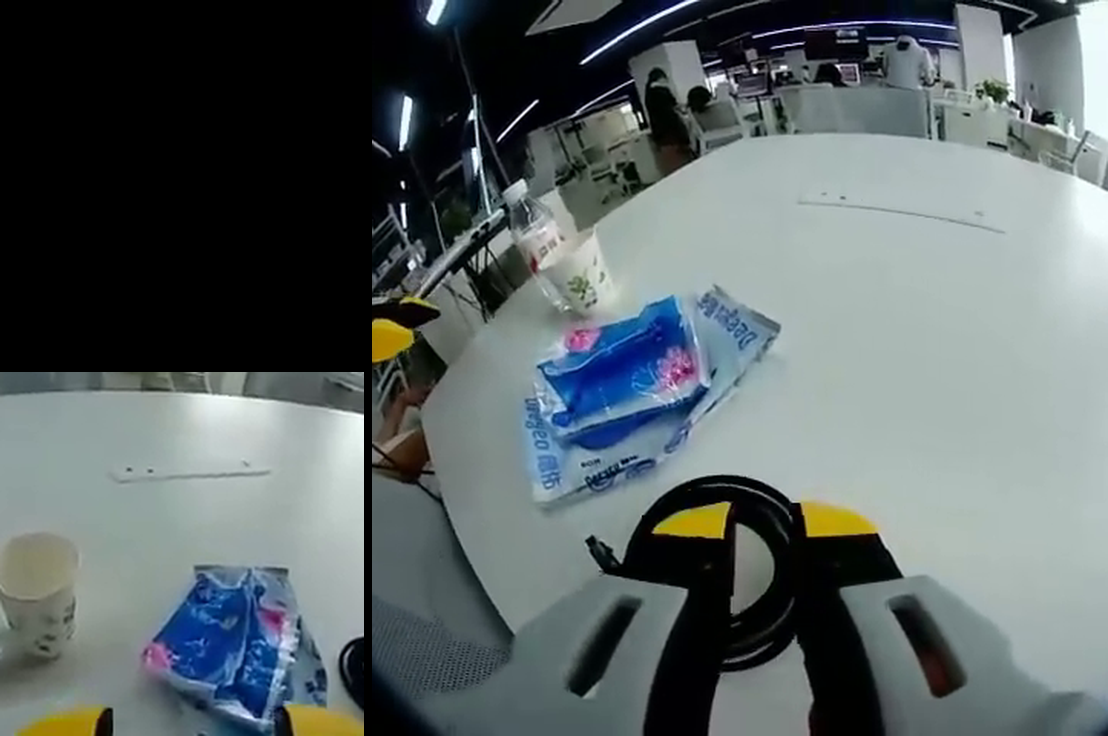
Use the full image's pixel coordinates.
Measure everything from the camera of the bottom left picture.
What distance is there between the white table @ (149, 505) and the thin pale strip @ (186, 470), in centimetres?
It's about 14.7 centimetres.
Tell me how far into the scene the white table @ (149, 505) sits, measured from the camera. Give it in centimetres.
It's roughly 50.2 centimetres from the lens.
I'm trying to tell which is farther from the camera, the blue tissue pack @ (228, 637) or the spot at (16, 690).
The blue tissue pack @ (228, 637) is further away.
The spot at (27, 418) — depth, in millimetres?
It's 742 millimetres away.
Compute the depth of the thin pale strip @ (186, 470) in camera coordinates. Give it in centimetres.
Close to 61.8 centimetres.
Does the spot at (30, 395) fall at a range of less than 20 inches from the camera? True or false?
False
